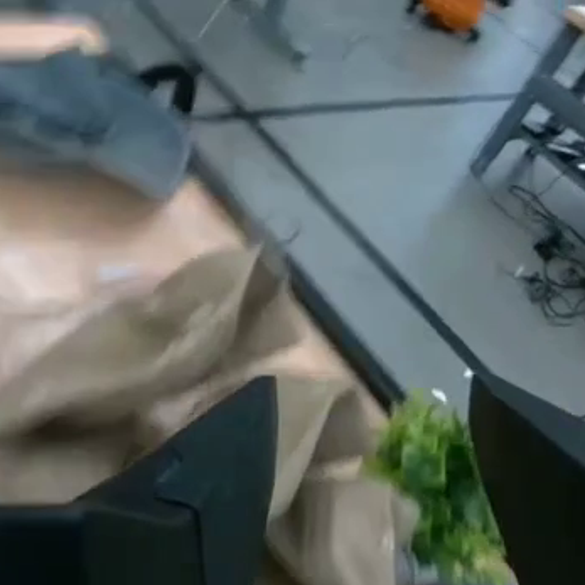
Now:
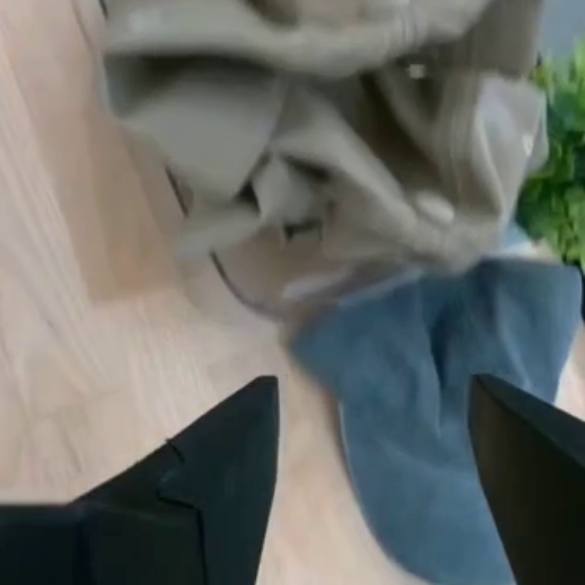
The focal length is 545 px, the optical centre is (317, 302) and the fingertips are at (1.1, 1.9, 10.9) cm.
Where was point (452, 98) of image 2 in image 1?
[313, 531]
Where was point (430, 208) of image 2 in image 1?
out of view
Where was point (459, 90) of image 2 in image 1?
[316, 526]
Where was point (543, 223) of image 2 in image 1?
[444, 559]
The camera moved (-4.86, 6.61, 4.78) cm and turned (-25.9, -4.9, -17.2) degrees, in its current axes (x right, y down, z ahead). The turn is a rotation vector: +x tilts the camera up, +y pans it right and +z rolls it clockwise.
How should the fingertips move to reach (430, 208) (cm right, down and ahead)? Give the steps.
Same point in image 1: out of view, so can't triangulate
Depth by eye ≈ 19.3 cm
Right of the camera = (x − centre x) × depth ÷ focal length = (430 − 317) × 19.3 ÷ 545 = 4.0 cm
Down from the camera = (y − centre y) × depth ÷ focal length = (208 − 302) × 19.3 ÷ 545 = -3.3 cm
Offset = (right, down, depth) − fingertips = (4.0, -3.3, 19.3) − (1.1, 1.9, 10.9) = (2.9, -5.2, 8.4) cm
If I closed now, would that point be between the fingertips? no
